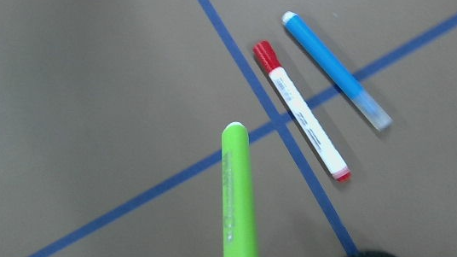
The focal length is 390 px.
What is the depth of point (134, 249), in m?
0.37
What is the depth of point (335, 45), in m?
0.36
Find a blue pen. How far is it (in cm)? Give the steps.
Pixel: (294, 24)
Opposite edges: (285, 13), (386, 126)
Size in the image = √((386 − 285)² + (126 − 13)²) = 152 px
True size ≈ 13.7 cm
Distance = focal length × true size ÷ size in the image = 390 × 13.7 ÷ 152 = 35.2 cm
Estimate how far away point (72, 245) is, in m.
0.39
